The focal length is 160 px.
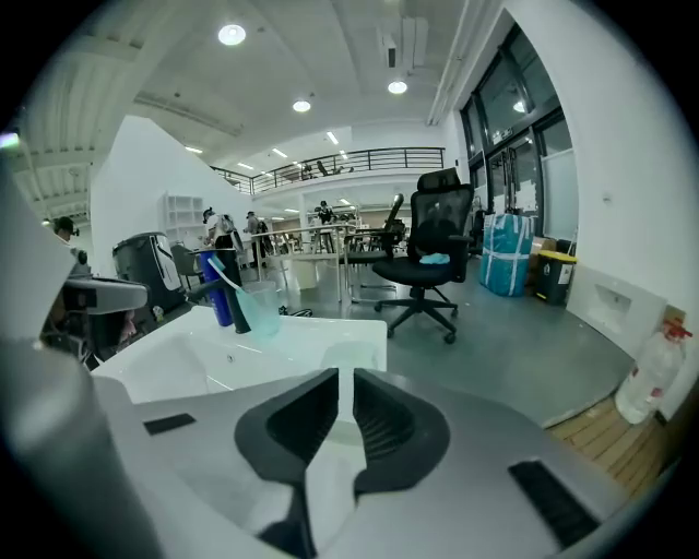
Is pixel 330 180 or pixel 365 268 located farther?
pixel 330 180

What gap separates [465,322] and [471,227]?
3768 mm

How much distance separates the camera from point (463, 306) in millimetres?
1330

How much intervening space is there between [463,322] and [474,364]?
44.9cm

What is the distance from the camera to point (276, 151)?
5033 millimetres

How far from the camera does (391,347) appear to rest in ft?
3.081

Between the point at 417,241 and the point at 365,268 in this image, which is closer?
the point at 417,241

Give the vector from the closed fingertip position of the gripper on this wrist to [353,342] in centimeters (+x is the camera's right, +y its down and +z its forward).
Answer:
(1.4, 4.4, 17.3)

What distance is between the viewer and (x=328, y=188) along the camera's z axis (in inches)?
193.38

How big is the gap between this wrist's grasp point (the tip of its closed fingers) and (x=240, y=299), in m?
0.254

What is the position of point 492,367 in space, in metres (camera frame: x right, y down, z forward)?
(0.760, 0.431, 0.663)

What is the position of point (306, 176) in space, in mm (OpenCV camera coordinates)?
(-1559, -4003, 5236)

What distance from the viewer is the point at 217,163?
5.071 metres

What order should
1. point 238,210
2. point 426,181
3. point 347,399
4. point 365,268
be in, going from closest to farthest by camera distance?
point 347,399
point 426,181
point 365,268
point 238,210

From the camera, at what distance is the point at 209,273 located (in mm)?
293

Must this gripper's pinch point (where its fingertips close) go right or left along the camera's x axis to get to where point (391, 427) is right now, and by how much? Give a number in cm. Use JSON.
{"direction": "right", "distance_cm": 2.8}

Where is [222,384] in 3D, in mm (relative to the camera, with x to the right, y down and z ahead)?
(-224, 174, 222)

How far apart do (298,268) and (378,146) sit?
5.357 metres

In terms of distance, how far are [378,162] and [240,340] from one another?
617.8 centimetres

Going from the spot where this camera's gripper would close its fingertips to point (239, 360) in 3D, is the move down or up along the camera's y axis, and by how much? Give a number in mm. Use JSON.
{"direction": "down", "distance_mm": 87}

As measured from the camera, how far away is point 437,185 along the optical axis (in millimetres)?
1027

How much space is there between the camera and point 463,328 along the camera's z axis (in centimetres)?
102.5

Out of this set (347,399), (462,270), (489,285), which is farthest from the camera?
(489,285)

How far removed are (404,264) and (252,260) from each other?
175.12 inches

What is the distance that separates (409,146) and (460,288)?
5.282 meters

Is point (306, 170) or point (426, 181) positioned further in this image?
point (306, 170)

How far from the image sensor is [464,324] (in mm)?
1064
